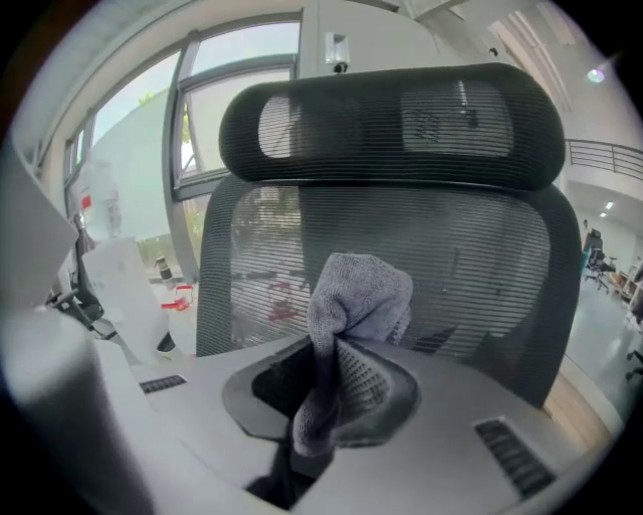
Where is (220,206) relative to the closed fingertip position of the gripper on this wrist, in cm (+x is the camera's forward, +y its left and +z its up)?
(12.0, 17.6, 14.5)

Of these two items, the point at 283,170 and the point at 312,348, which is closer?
the point at 312,348

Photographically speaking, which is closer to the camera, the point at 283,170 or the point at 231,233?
the point at 283,170

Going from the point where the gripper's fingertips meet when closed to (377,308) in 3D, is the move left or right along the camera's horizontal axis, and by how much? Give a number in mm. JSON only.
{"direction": "right", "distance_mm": 44}

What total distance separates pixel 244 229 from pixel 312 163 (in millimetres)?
136

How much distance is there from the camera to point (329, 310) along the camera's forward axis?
0.319 feet

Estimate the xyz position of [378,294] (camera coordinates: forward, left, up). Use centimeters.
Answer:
(10.1, -3.6, -2.4)

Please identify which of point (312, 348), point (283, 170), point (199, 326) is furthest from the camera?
point (199, 326)

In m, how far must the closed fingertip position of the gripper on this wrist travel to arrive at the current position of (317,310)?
0.02

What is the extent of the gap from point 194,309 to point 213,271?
68.8 centimetres

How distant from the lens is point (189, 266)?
969 mm

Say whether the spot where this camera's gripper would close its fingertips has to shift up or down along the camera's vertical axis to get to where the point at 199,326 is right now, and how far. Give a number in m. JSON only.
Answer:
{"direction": "down", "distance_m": 0.056}

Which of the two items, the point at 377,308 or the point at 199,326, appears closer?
the point at 377,308

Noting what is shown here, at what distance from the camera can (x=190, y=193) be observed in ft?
2.60

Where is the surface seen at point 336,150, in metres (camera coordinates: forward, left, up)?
(0.134, -0.011, 0.110)

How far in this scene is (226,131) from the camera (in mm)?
132

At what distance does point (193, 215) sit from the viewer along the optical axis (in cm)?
91.1

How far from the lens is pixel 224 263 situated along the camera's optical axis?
0.689 ft

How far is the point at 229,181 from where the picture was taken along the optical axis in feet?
0.74

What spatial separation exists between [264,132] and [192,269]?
52.71 inches

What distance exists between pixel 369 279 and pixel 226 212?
249mm

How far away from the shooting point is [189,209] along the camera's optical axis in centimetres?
88.5

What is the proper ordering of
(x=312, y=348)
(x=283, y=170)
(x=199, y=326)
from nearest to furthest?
(x=312, y=348) < (x=283, y=170) < (x=199, y=326)

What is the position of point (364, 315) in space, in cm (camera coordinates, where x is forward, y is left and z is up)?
(10.1, -2.7, -3.9)

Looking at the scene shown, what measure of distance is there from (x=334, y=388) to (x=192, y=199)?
1.34m

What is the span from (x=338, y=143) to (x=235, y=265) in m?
0.20

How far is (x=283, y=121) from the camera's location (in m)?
0.13
